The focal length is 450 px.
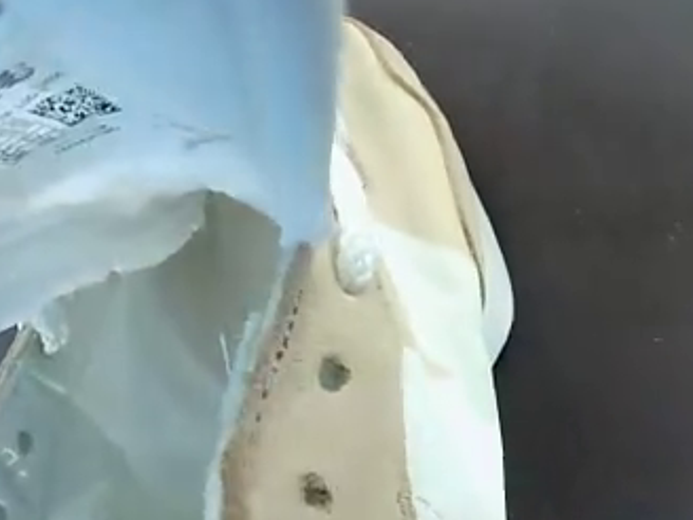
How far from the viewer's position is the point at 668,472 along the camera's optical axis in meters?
0.106

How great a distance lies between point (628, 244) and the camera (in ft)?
0.455

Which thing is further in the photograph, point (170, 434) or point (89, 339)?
point (89, 339)

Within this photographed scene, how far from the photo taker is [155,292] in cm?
17.8

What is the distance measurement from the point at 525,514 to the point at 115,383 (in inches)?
6.86

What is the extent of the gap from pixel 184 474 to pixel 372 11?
23.9 centimetres

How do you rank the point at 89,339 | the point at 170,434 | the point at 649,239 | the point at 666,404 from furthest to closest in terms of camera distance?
the point at 89,339, the point at 170,434, the point at 649,239, the point at 666,404

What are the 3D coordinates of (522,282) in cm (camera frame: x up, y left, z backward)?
(-0.6, -6.0, -14.4)

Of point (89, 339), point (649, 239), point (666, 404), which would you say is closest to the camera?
point (666, 404)

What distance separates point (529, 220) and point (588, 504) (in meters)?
0.102

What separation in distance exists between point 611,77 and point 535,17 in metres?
0.053

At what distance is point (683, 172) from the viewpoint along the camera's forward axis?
143mm

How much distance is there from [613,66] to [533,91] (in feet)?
0.154

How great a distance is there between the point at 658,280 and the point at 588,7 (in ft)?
0.523

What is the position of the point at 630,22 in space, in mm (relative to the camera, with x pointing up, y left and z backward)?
(140, -137, -179)

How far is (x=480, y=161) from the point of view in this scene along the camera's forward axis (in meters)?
0.165

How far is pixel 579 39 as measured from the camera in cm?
18.0

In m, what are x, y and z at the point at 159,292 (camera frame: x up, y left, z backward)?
(-0.010, 0.079, -0.177)

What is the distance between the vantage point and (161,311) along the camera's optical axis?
17.4cm

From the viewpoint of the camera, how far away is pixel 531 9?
0.194 meters

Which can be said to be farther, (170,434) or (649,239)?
(170,434)

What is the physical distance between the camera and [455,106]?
0.586 feet

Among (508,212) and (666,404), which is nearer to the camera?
(666,404)
